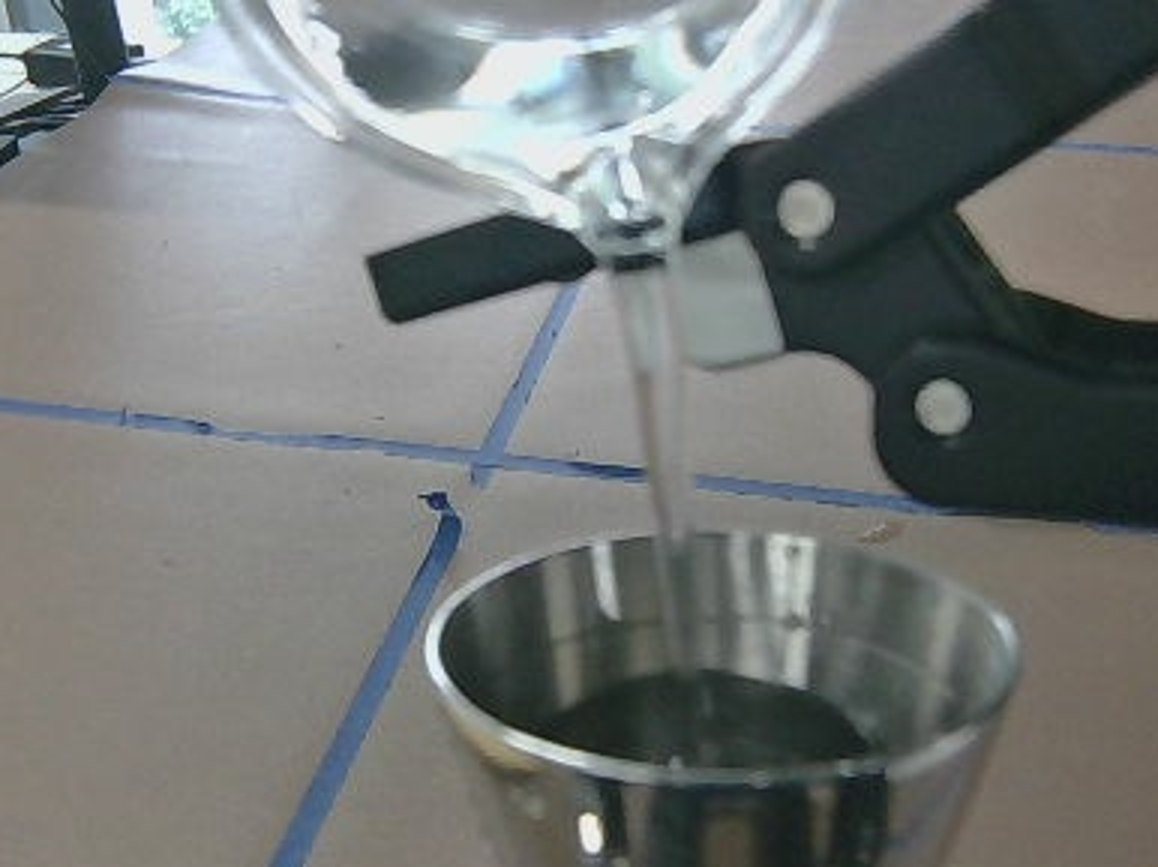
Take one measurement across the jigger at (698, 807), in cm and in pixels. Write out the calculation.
Real span ≈ 4.9 cm
Endpoints: (478, 807), (964, 807)
Span in pixels = 964 − 478 = 486 px
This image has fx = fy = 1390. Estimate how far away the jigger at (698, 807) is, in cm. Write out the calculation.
Distance from the camera = focal length × real span / span in pixels = 1390 × 4.9 / 486 = 14.0 cm
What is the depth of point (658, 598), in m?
0.17
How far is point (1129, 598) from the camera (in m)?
0.52
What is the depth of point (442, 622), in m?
0.15
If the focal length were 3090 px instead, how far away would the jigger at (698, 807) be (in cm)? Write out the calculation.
Distance from the camera = focal length × real span / span in pixels = 3090 × 4.9 / 486 = 31.2 cm
